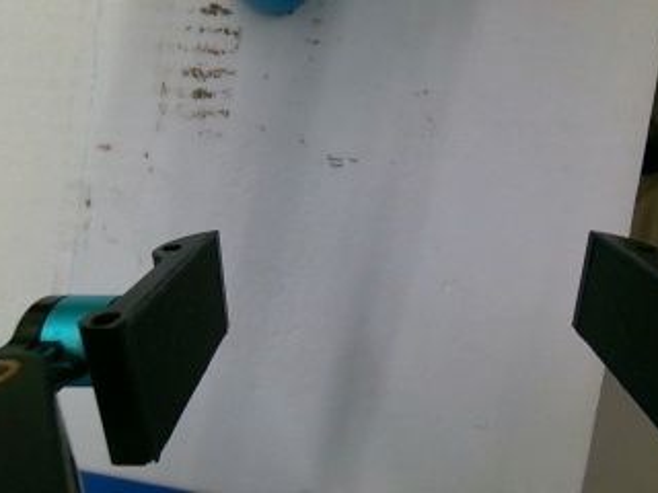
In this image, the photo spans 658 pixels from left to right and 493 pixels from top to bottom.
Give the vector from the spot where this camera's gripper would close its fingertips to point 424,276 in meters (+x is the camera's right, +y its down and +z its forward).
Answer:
(0.034, 0.010, 0.129)

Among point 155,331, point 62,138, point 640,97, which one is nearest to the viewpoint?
point 155,331

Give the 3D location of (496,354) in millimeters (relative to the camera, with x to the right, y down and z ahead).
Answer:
(92, 59, 239)

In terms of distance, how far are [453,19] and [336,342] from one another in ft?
0.607

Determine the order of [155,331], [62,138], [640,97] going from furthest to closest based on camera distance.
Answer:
1. [62,138]
2. [640,97]
3. [155,331]

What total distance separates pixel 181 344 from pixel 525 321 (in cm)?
20.4

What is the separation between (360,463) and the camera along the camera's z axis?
0.814 feet

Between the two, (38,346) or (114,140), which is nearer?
(38,346)

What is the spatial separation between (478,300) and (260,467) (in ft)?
0.503

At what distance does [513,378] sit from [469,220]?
0.091 metres

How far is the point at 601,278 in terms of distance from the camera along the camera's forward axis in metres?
0.093

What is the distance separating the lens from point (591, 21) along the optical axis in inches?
8.88

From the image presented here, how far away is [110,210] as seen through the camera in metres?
0.253

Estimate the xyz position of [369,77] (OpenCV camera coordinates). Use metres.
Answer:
(0.022, -0.091, 0.237)

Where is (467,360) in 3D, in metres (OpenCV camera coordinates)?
(0.077, 0.063, 0.240)

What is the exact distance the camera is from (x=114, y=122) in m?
0.250

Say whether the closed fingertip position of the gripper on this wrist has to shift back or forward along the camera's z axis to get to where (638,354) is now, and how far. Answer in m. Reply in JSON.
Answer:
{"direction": "back", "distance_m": 0.031}

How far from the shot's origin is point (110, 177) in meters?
0.252

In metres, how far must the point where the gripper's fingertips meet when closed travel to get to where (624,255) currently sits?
0.049

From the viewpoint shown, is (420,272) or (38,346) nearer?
(38,346)

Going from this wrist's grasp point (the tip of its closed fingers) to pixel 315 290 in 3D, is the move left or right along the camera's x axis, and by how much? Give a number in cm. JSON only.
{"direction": "left", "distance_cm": 2.5}

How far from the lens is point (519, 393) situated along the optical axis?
9.40 inches

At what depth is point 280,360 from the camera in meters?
0.249

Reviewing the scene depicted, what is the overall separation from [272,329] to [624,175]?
20.9 cm

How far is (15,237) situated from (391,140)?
0.704ft

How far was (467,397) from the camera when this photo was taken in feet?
0.792
